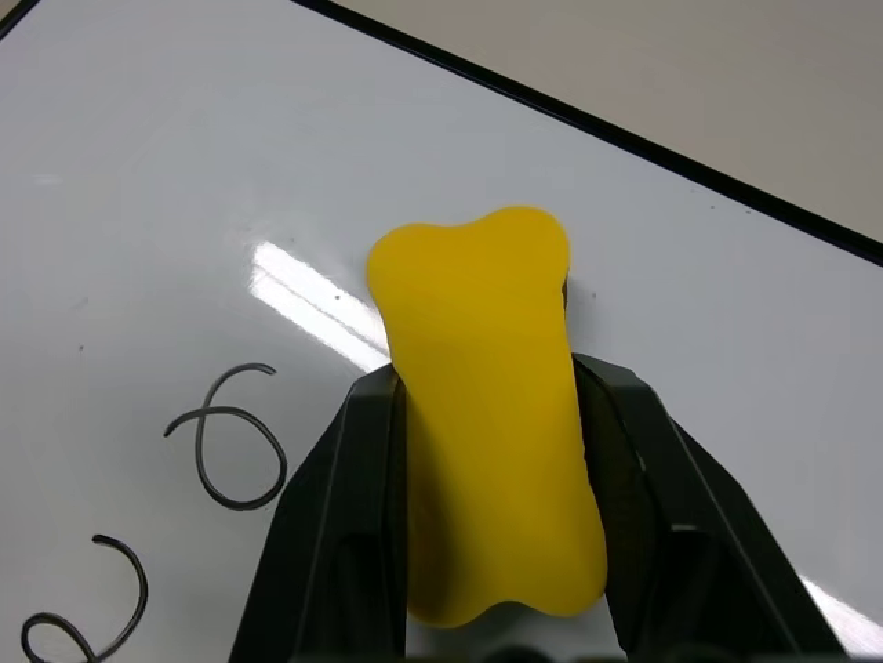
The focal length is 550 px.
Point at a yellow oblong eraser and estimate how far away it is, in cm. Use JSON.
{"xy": [504, 521], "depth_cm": 8.1}
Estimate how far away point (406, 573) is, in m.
0.08
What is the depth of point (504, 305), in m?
0.09
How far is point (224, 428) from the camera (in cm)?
11.5
